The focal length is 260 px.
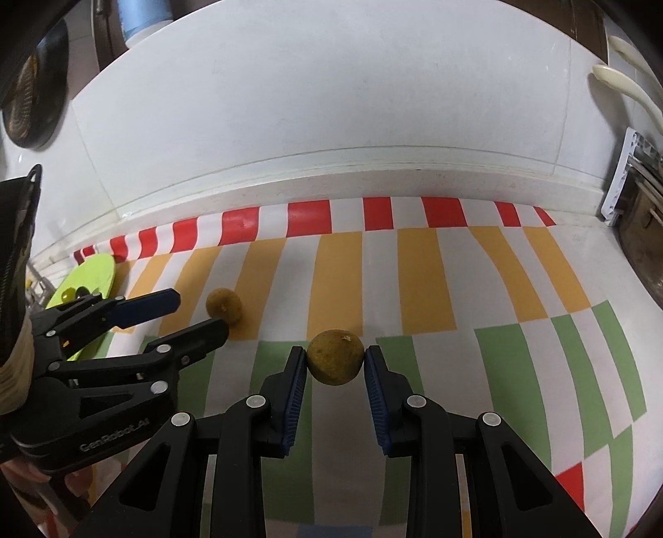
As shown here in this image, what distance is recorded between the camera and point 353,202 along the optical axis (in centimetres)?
23.8

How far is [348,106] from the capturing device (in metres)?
0.187

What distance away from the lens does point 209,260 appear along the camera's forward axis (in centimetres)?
22.8

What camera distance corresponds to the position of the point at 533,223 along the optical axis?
209mm

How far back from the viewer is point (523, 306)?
155 mm

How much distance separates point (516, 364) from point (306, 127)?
25.5 cm

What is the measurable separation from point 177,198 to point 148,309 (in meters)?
0.167

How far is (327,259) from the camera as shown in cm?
20.8

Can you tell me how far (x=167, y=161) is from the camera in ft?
0.693

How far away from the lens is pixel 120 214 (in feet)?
0.822

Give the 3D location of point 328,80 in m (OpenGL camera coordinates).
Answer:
(-0.006, 0.176, -0.167)

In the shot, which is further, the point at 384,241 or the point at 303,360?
the point at 384,241

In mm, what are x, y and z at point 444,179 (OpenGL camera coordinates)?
(108, 105, -223)

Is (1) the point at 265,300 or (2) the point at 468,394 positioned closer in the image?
(2) the point at 468,394

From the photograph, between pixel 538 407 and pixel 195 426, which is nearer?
pixel 195 426

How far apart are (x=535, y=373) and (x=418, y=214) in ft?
0.562

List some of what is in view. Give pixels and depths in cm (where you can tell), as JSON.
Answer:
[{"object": "brownish-yellow round fruit", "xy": [336, 357], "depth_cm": 10.8}, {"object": "dark round pan", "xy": [37, 91]}, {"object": "patterned sleeve", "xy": [17, 257]}, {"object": "tablecloth", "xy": [414, 282], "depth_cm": 18.3}]

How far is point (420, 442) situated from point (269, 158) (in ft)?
0.832
